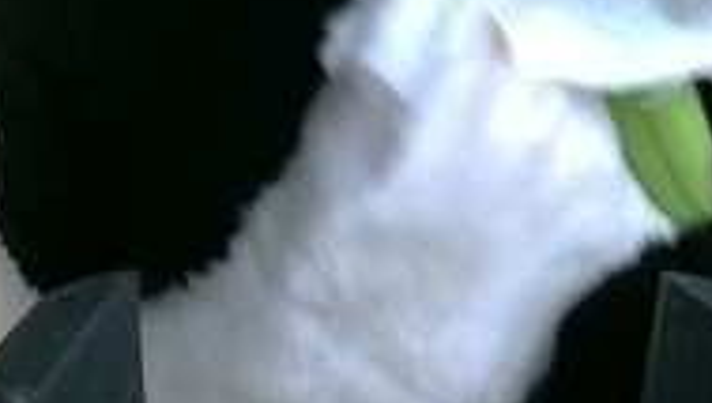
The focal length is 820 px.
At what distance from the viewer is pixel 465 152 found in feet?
0.389

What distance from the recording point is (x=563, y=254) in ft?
0.410

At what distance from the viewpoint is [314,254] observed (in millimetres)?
119

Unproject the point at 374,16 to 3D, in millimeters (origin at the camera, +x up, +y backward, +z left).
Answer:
(24, -111, -2)

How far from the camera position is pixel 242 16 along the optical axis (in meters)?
0.109

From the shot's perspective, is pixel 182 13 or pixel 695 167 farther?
pixel 695 167

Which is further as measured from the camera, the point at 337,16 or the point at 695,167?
the point at 695,167

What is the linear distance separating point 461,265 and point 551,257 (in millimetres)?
14

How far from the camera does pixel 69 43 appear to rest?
0.378 feet

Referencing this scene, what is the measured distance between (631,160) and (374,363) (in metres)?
0.051

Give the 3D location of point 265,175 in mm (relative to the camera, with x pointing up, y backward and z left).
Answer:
(4, -118, 13)

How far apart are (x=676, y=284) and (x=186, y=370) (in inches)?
2.95

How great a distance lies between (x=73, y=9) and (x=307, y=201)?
0.137 ft

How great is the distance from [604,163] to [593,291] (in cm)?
2.0

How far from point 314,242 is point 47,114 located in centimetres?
4.4

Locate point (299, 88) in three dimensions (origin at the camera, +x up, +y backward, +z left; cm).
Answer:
(1.5, -11.4, 0.8)

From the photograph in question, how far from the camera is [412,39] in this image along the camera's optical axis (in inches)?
4.41

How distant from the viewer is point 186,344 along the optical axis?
12.8 centimetres

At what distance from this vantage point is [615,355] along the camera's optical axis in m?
0.126

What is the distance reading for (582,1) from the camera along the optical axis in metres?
0.131
